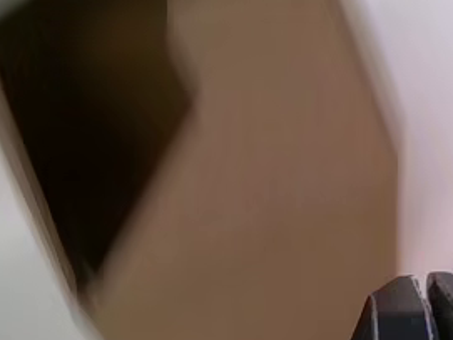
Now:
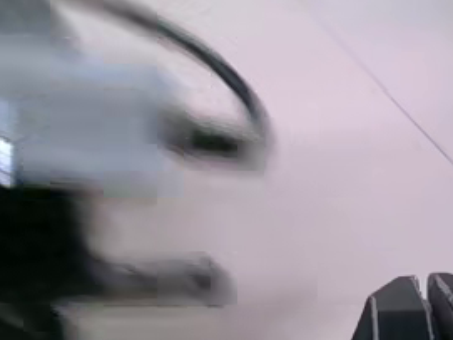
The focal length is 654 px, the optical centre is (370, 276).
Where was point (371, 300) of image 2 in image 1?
on the gripper
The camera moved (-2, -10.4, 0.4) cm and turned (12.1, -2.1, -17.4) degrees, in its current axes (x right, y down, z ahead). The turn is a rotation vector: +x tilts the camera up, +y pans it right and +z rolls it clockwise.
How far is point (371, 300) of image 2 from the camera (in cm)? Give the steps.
In image 1: it moves with the camera, so can't triangulate
Depth ≈ 8.3 cm
